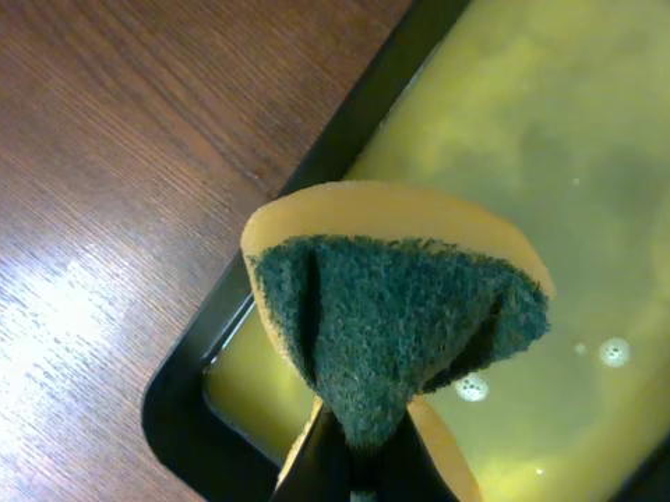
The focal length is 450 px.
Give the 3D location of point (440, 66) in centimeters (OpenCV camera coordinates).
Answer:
(4.4, -7.7, 18.6)

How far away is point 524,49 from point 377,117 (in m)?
0.066

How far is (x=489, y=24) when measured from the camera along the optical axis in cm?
18.1

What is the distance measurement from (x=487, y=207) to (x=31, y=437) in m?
0.251

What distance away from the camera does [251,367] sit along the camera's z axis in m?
0.210

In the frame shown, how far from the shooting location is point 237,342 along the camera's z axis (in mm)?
210

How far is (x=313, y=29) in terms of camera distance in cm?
19.9

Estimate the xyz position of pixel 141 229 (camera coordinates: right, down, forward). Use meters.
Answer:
(-0.090, -0.010, 0.220)

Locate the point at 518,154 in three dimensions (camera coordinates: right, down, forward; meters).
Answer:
(0.076, -0.040, 0.182)

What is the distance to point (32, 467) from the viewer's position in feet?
0.791

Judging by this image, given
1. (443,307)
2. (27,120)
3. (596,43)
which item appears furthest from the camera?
(27,120)

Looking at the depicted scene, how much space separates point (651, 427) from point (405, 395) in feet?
0.549

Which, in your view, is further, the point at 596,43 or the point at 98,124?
the point at 98,124

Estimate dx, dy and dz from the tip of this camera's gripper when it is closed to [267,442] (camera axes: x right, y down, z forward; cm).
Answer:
(-3.7, 5.4, 11.5)

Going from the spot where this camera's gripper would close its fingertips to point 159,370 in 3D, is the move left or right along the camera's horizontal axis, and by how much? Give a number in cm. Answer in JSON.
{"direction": "left", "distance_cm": 7.2}

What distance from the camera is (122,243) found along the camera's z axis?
0.222m

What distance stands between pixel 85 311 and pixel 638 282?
0.823 ft

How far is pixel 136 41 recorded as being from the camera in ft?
0.706

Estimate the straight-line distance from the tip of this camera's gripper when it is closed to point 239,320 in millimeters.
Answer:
123

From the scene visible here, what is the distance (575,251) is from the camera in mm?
179

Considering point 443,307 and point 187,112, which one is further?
point 187,112

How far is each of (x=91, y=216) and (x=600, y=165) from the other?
0.230 m

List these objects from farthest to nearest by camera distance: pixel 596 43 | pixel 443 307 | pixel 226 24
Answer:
pixel 226 24 > pixel 596 43 > pixel 443 307

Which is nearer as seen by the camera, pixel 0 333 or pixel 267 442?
pixel 267 442

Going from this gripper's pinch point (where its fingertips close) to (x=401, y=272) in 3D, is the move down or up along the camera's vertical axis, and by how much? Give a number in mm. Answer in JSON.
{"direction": "up", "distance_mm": 31}

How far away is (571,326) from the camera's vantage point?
181 mm

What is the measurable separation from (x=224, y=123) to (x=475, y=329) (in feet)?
0.555
